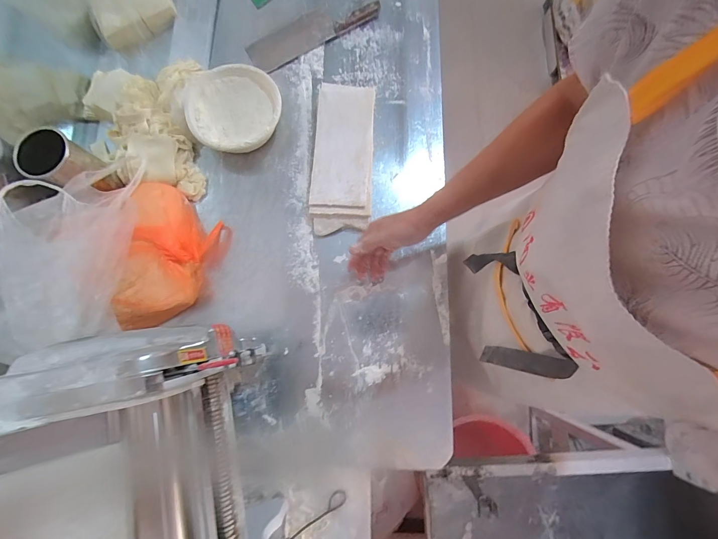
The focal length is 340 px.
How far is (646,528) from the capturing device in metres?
0.85

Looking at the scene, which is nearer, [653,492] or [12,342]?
[12,342]

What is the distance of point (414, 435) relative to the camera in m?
0.63

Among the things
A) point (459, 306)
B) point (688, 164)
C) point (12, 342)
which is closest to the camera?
point (688, 164)

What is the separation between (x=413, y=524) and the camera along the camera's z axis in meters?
1.27

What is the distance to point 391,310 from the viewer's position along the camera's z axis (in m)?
0.68

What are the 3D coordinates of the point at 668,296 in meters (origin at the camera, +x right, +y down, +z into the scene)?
(0.190, 0.017, 0.206)

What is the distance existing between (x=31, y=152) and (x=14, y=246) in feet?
0.91

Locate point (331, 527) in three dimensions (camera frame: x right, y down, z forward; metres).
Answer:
(-0.050, 0.472, 0.615)

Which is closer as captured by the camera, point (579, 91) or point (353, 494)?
point (579, 91)

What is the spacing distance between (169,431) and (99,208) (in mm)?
434

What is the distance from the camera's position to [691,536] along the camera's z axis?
32.97 inches

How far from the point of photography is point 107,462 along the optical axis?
1.108 feet

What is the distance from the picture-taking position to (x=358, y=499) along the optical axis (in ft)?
2.02

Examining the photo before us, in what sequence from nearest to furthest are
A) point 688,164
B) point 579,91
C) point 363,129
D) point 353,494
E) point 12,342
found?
1. point 688,164
2. point 579,91
3. point 12,342
4. point 353,494
5. point 363,129

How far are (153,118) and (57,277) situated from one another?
14.57 inches

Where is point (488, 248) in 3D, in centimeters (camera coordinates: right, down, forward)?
(23.4, -3.8, 60.8)

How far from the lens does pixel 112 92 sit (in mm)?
718

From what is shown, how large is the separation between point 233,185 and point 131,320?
1.115ft

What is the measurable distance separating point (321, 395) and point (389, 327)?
18.6 centimetres

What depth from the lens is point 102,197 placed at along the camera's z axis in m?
0.62

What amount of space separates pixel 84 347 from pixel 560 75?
2203 mm

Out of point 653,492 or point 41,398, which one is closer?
point 41,398
